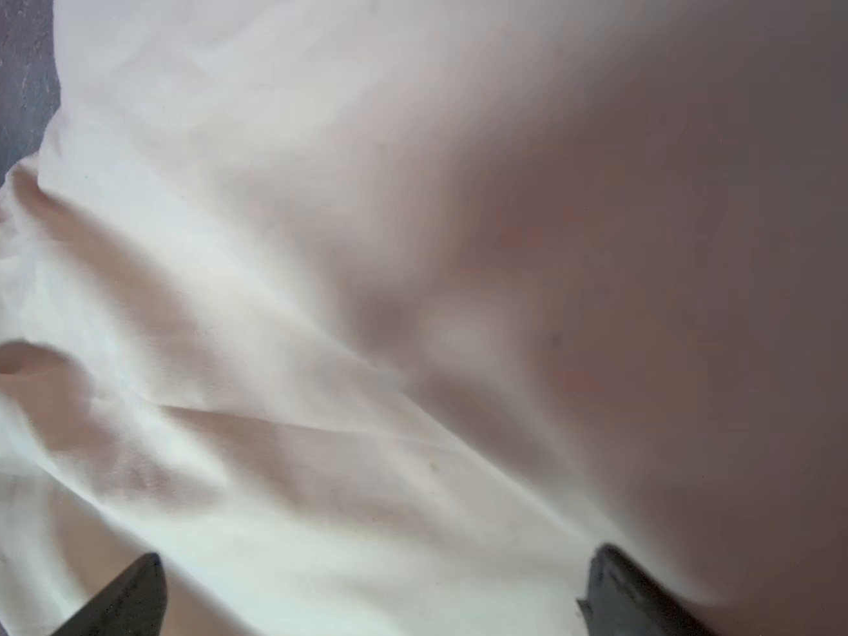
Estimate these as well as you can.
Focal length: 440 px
the cloth at (366, 174) from gripper fingertips: 3.4 in
